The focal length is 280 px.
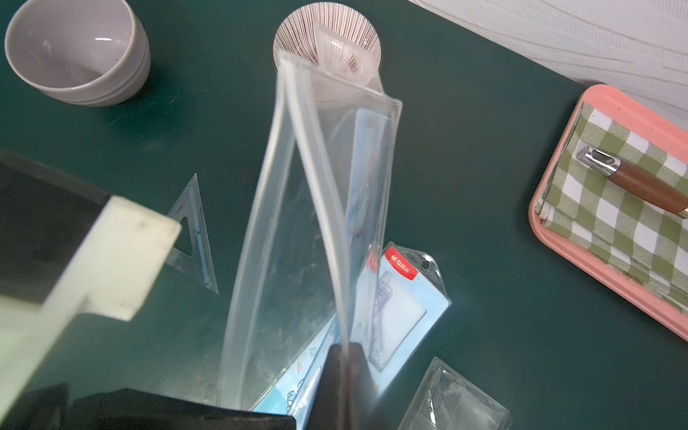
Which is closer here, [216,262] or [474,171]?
[216,262]

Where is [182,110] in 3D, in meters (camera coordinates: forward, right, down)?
(0.322, -0.189, -0.114)

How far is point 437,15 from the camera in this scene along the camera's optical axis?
38.0 centimetres

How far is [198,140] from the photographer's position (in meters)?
0.317

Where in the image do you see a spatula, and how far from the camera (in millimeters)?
(643, 186), 321 millimeters

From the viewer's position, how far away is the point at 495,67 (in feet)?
1.206

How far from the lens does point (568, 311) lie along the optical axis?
31.1 cm

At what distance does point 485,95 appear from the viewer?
0.358m

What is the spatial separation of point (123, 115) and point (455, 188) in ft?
1.286

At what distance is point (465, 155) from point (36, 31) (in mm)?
466

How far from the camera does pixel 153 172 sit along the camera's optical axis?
306 mm

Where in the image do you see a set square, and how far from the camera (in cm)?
(192,235), 29.7 cm

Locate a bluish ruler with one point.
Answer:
(368, 165)

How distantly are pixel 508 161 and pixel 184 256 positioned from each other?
1.254 ft

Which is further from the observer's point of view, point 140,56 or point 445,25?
point 445,25

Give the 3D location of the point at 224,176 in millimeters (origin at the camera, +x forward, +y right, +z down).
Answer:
(311, -133, -41)

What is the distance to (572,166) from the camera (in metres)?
0.329

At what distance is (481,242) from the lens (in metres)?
0.319

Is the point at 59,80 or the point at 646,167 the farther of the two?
the point at 646,167

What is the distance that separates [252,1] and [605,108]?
47.1cm
